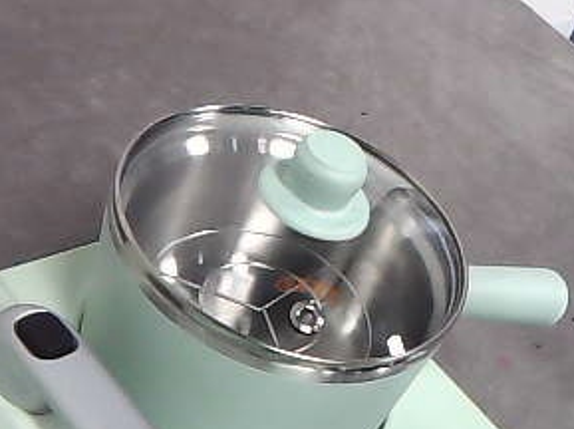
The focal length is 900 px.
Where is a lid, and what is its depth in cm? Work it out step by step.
Pixel: (277, 233)
Edges: (121, 161), (448, 324)
Size in pixels = √((448 − 121)² + (324 − 161)²) = 365 px
Actual size ≈ 15.2 cm
Distance = focal length × actual size / size in pixels = 900 × 15.2 / 365 = 37.5 cm
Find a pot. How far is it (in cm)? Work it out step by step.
Pixel: (281, 277)
Edges: (188, 112), (392, 408)
Size in pixels = √((392 − 188)² + (408 − 112)²) = 359 px
Actual size ≈ 16.1 cm
Distance = focal length × actual size / size in pixels = 900 × 16.1 / 359 = 40.4 cm
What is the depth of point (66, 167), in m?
0.56
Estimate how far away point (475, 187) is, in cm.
74.1
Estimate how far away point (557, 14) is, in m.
1.61
